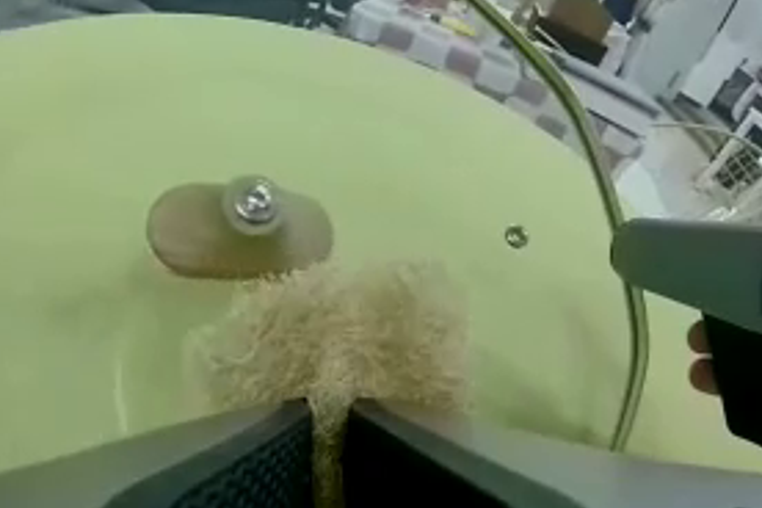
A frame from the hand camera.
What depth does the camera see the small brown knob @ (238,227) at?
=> 13.9 centimetres or so.
